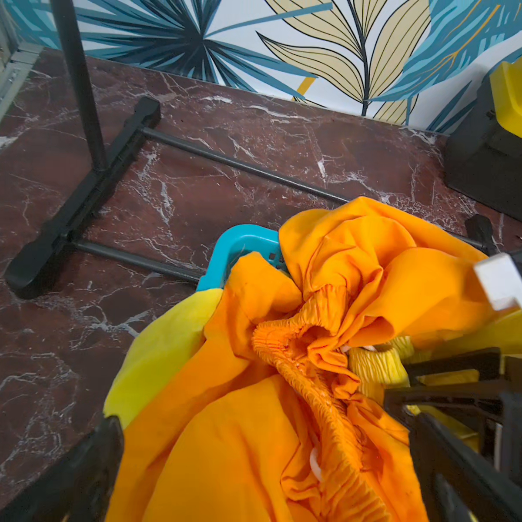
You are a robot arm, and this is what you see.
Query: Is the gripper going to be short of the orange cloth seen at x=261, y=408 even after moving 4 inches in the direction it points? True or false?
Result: False.
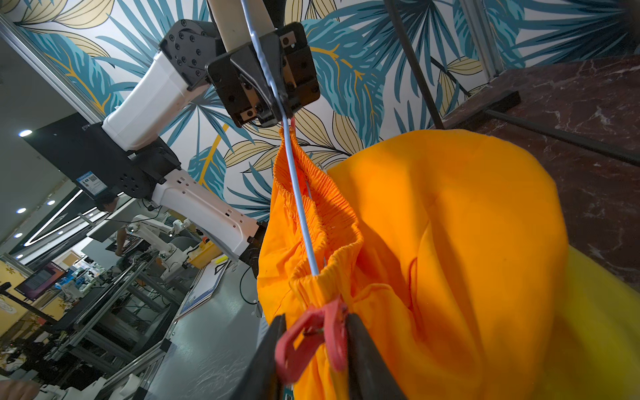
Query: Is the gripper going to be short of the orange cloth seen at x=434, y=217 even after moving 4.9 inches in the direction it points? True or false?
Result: False.
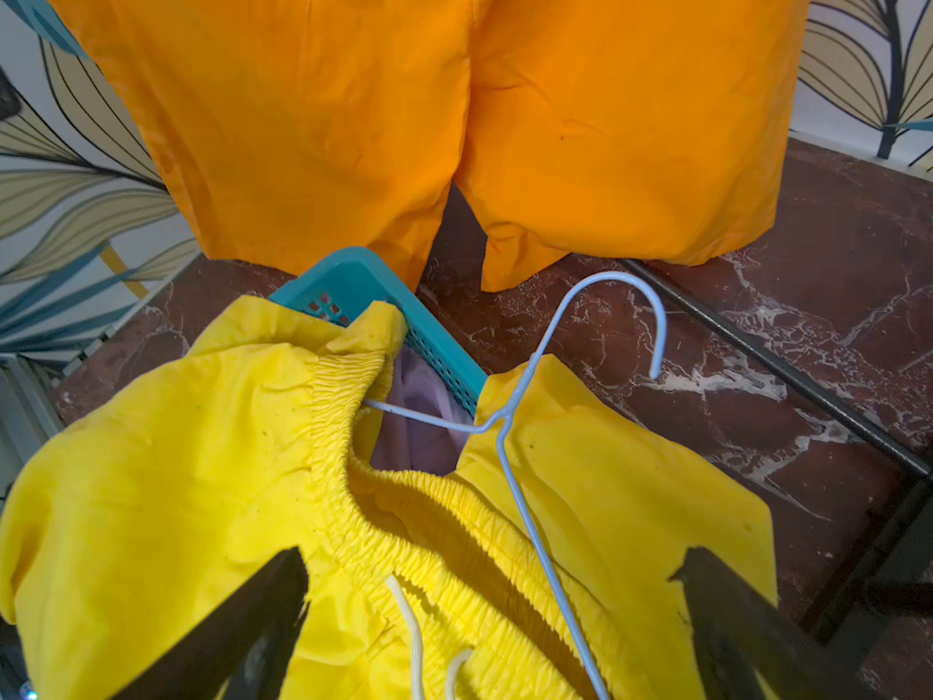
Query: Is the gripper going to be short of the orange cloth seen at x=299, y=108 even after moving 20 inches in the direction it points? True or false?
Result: False.
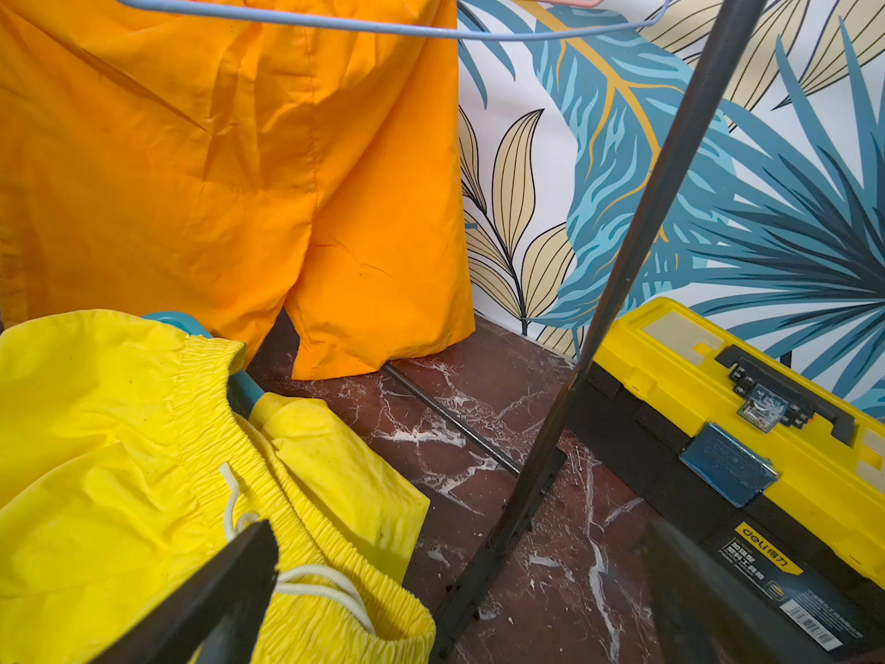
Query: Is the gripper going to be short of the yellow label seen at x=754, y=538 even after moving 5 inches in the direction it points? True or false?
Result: True.
